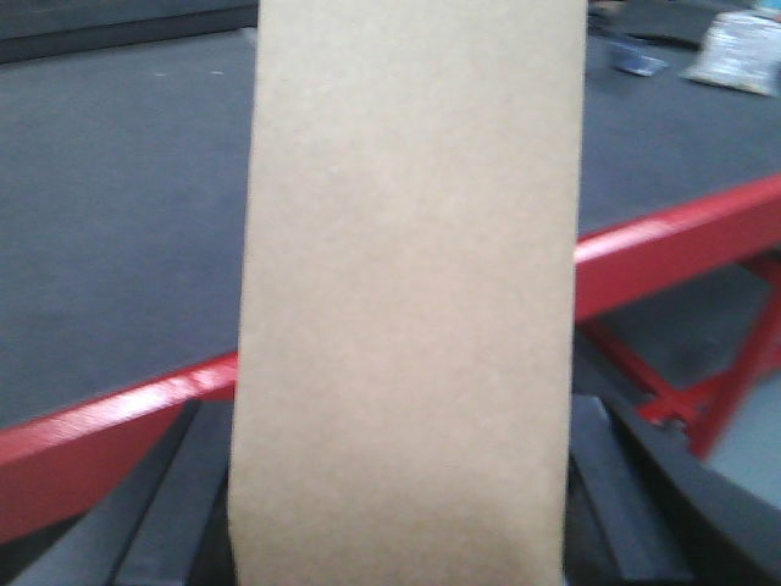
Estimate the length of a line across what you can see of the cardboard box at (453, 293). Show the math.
Physical span: about 4.7 cm
Edge pixels: (242, 285), (574, 299)
Apparent span = sqrt((574 - 242)^2 + (299 - 285)^2) = 332 px
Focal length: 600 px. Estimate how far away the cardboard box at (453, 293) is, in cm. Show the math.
Depth = focal length * physical span / apparent span = 600 * 4.7 / 332 = 8.5 cm
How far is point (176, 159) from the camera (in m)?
0.746
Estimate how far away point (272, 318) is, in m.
0.083
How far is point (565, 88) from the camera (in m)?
0.086
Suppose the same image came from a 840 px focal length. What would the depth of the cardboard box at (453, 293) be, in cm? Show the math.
Depth = focal length * physical span / apparent span = 840 * 4.7 / 332 = 11.9 cm
